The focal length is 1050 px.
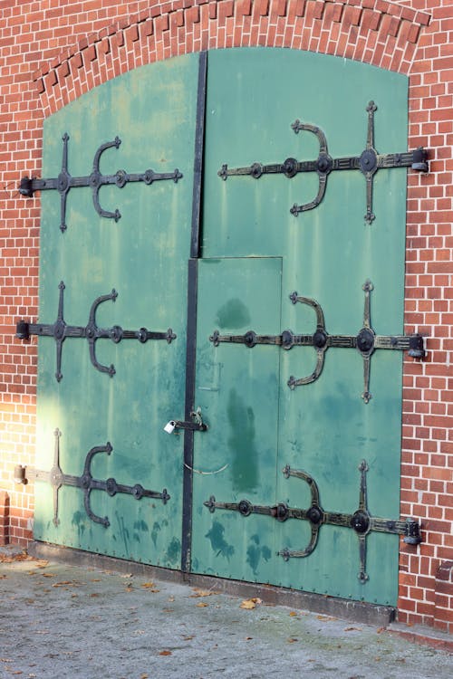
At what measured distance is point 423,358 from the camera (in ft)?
21.0

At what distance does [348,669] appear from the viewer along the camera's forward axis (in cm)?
569

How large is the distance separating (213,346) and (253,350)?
0.34m

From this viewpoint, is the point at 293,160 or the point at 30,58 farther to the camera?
the point at 30,58

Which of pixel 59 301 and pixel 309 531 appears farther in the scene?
pixel 59 301

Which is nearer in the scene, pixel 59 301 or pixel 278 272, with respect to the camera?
pixel 278 272

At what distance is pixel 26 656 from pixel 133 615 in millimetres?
990

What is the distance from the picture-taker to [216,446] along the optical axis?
24.0 feet

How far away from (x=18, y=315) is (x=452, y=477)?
3.92 meters

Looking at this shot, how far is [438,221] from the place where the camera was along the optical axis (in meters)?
6.36

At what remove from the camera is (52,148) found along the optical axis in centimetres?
836

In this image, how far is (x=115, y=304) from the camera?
7.90 m

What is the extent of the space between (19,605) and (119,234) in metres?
2.77

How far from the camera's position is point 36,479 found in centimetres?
836

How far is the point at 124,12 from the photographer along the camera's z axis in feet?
25.8

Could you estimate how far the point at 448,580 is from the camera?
244 inches

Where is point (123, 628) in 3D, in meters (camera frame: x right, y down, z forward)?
(-0.63, 1.77, 6.43)

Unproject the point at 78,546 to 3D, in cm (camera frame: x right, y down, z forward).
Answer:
(-114, 160, 812)

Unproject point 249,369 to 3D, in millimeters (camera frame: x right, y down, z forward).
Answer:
(157, 206, 7137)

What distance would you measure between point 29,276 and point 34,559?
7.42ft

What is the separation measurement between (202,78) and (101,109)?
1006 mm
